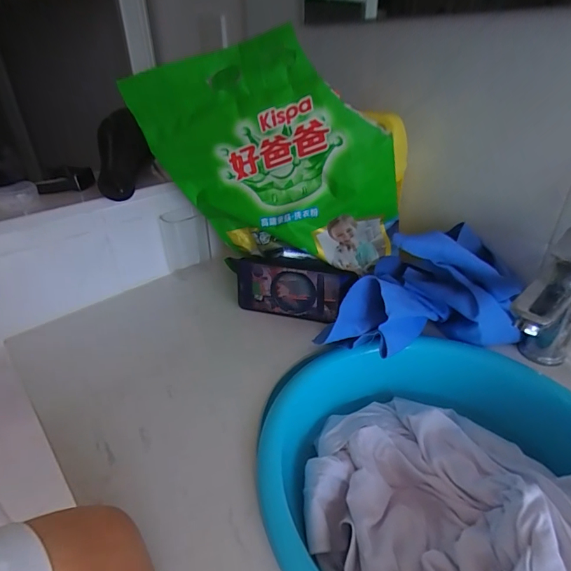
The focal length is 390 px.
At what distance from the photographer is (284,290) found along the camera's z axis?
0.54m

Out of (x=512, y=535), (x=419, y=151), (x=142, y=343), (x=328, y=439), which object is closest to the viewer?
(x=512, y=535)

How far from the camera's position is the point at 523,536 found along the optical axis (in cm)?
29.6

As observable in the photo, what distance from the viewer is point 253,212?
52.8 centimetres

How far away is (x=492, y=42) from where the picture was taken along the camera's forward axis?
0.47 m

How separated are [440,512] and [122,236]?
0.53 metres

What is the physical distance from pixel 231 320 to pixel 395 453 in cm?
27.0

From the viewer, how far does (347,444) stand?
0.41 meters

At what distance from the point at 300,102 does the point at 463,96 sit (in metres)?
0.25

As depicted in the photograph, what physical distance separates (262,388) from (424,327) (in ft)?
0.73

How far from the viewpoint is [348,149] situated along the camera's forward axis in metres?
0.44

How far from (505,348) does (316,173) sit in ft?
1.06

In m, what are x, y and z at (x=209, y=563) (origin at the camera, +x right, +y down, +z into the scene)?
(-0.058, 0.211, 0.297)

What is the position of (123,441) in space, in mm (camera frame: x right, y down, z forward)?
(-160, 154, 384)

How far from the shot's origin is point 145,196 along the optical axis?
0.57 m

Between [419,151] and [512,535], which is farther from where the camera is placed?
[419,151]

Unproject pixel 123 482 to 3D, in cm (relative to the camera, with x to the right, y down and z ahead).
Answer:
(-14.5, 17.7, 35.0)

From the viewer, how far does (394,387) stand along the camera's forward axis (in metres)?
0.50

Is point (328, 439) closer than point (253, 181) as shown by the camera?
Yes

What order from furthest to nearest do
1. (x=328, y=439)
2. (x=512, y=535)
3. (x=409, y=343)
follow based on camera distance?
(x=409, y=343) → (x=328, y=439) → (x=512, y=535)

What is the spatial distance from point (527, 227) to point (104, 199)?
57.2 centimetres

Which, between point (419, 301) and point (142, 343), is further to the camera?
point (142, 343)

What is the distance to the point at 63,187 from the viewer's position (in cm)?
55.5
